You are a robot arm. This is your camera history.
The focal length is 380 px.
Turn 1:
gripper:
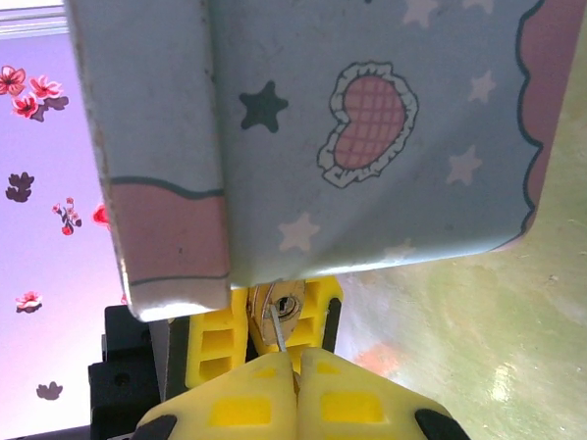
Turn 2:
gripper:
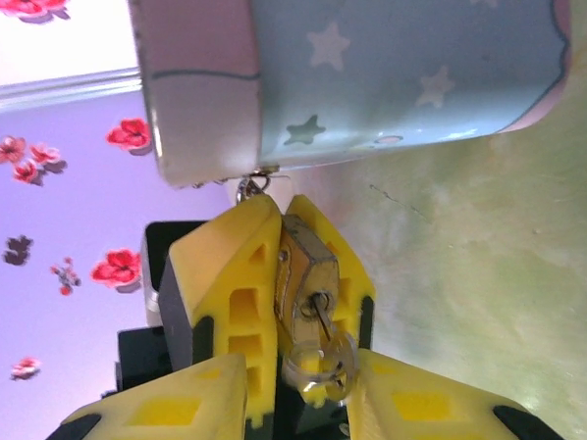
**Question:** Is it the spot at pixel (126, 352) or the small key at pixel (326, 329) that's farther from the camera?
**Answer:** the spot at pixel (126, 352)

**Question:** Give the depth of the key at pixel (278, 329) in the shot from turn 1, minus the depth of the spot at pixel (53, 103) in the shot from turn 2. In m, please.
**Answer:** -0.650m

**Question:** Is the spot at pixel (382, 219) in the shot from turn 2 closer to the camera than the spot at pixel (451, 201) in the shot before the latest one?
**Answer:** no

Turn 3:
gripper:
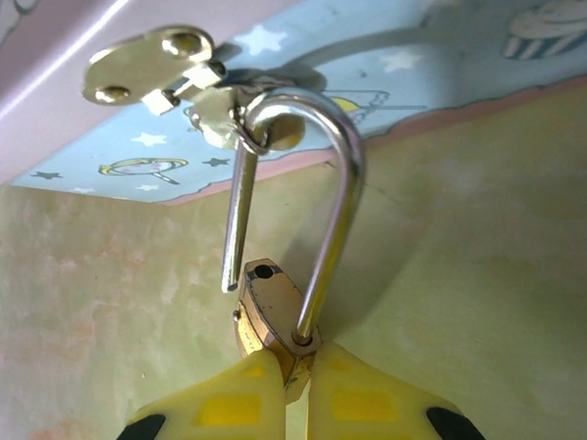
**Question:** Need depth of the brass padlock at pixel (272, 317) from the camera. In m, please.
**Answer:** about 0.096m

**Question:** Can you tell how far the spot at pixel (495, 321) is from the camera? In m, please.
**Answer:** about 0.083m

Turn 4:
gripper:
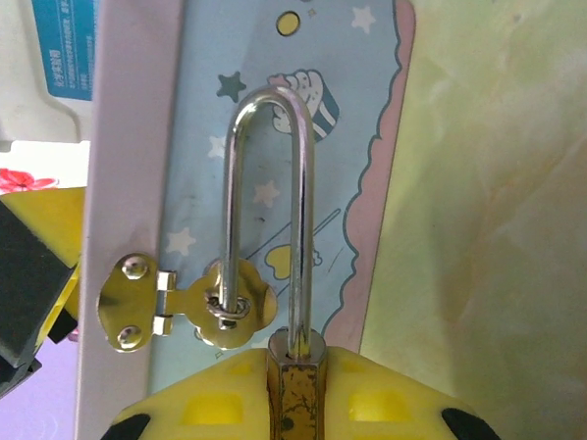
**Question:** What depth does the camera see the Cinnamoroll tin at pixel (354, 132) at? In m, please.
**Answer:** about 0.104m

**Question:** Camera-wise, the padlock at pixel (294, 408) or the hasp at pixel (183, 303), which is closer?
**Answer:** the padlock

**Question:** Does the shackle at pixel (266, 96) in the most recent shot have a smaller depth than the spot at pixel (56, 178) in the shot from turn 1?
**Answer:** yes

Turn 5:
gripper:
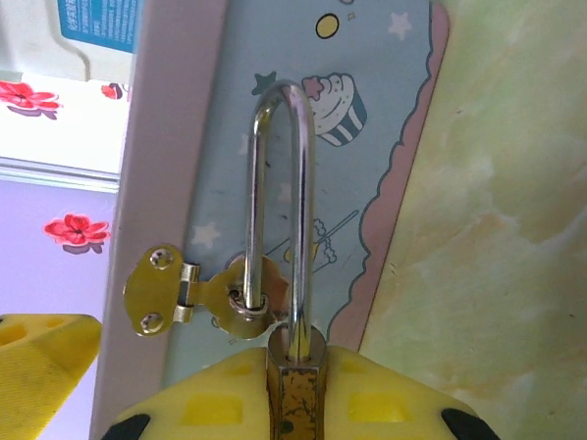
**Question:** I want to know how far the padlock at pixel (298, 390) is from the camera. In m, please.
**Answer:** about 0.078m

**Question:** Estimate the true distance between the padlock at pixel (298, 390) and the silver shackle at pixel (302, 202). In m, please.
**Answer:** about 0.040m

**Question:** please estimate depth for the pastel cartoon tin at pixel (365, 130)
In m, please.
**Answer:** about 0.105m

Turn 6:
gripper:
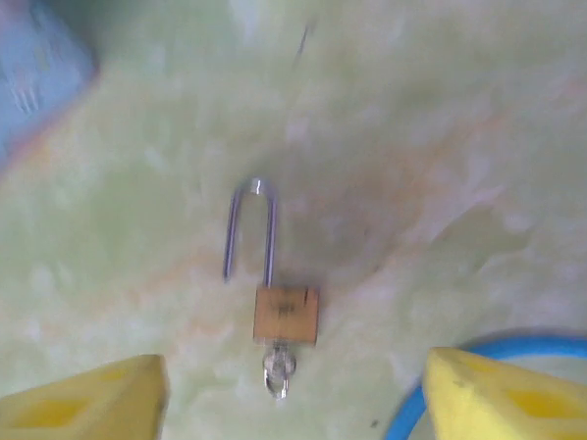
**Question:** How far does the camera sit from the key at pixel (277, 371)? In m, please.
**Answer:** about 0.185m

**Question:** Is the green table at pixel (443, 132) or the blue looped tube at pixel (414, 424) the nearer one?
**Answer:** the blue looped tube

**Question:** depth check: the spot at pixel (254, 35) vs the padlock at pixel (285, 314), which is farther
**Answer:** the spot at pixel (254, 35)

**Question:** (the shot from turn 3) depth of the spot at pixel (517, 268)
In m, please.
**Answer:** about 0.081m

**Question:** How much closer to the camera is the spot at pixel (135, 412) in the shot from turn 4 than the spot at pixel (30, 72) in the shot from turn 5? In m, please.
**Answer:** 0.198m

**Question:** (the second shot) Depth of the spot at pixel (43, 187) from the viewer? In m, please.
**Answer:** about 0.723m

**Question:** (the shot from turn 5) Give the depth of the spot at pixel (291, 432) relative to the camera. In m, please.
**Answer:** about 0.079m

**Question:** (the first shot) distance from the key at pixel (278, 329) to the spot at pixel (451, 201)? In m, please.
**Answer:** about 0.064m

